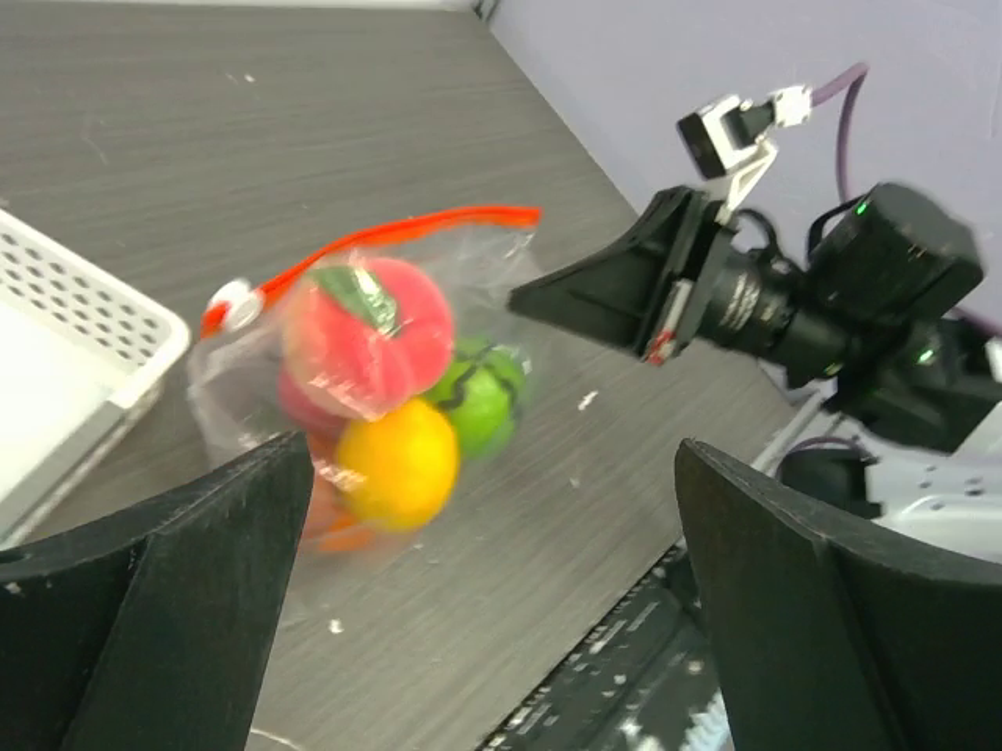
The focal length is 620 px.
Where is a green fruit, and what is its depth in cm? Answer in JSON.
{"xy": [478, 391], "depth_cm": 35.6}
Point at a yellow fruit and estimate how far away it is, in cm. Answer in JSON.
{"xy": [398, 460], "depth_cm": 31.6}
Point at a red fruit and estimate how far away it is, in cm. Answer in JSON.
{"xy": [370, 332], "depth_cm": 27.8}
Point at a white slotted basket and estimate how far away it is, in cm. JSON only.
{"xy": [91, 344], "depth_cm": 39.7}
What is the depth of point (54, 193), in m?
0.449
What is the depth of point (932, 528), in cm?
43.5
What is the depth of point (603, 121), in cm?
85.2
